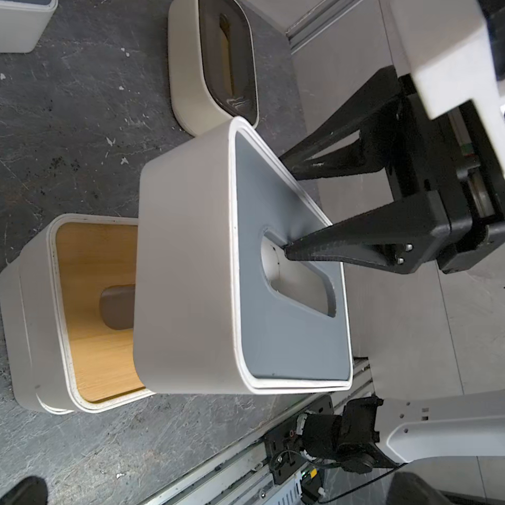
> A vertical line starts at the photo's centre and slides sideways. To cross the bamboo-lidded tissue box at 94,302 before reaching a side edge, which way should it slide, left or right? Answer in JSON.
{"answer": "left"}
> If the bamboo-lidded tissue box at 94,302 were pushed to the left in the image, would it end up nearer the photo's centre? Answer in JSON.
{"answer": "no"}
